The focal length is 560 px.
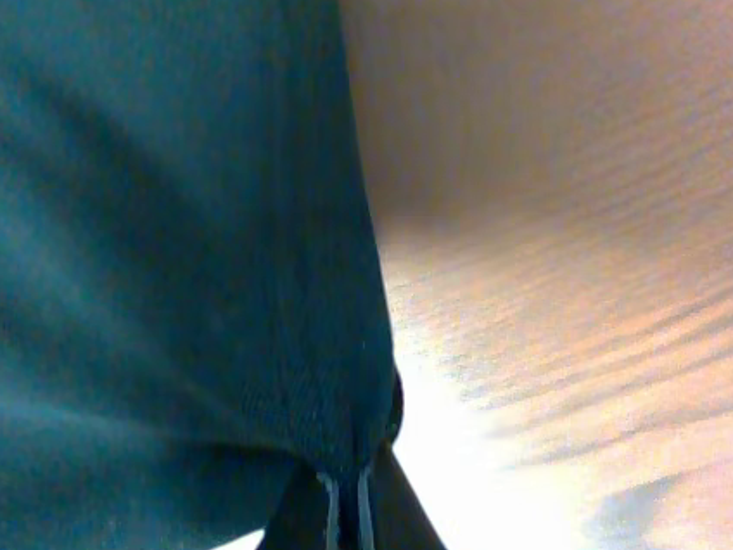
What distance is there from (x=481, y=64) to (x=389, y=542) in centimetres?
15.7

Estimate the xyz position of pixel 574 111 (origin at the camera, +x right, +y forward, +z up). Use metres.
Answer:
(0.066, 0.181, 0.052)

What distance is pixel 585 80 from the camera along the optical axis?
18.0 cm

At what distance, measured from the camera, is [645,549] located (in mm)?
190

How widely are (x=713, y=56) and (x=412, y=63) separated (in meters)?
0.09

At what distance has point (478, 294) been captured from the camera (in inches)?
7.31

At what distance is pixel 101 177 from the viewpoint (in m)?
0.18

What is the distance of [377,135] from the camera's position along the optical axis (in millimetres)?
183

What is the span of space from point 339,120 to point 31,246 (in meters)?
0.11

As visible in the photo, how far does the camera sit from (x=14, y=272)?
0.610 ft

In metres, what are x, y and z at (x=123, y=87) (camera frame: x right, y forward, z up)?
(-0.079, 0.178, 0.061)

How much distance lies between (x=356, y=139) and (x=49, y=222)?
0.351ft

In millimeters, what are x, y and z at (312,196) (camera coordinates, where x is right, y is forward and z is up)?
(-18, 185, 26)

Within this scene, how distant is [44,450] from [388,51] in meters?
0.18

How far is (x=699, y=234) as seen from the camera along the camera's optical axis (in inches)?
7.18

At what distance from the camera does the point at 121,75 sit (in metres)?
0.18

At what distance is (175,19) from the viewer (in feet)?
0.58

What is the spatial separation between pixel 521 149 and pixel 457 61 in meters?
0.04
